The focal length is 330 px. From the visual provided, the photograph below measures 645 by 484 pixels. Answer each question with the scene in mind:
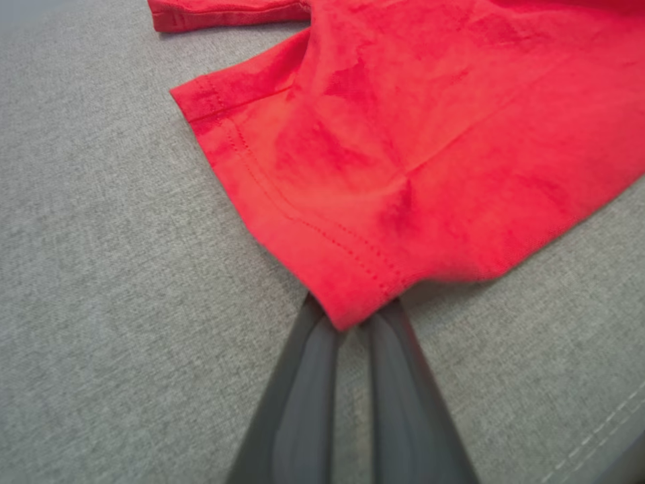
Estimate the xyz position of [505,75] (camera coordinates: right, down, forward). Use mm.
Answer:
(88, -80, 147)

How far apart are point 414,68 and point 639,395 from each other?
0.504 ft

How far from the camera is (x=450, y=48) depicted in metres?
0.156

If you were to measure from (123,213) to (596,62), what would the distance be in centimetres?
22.9

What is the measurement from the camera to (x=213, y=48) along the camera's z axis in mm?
178

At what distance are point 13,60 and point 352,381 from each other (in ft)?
0.892

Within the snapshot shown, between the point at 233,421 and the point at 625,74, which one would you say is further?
the point at 625,74

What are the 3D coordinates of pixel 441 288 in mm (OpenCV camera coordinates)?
(40, 16, 109)

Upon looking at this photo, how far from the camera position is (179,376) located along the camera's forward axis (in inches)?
4.04

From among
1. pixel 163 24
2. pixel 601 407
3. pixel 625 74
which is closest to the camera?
pixel 601 407

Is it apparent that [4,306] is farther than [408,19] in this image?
No

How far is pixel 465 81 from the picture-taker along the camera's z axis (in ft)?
0.484

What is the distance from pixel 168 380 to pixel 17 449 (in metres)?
0.048

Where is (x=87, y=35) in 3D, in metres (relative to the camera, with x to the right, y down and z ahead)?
(-0.149, -0.130, 0.203)

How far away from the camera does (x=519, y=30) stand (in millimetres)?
156

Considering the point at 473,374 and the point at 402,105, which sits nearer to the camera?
the point at 473,374

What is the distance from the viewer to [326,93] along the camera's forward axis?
0.141m

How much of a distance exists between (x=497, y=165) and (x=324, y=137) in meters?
0.071

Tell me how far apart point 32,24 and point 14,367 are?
25.0 centimetres

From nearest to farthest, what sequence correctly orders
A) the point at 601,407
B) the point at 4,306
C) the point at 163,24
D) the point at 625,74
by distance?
the point at 601,407
the point at 4,306
the point at 625,74
the point at 163,24

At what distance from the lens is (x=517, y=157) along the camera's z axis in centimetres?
12.7

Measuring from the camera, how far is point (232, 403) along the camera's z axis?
99 mm

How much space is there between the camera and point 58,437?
9.7 cm
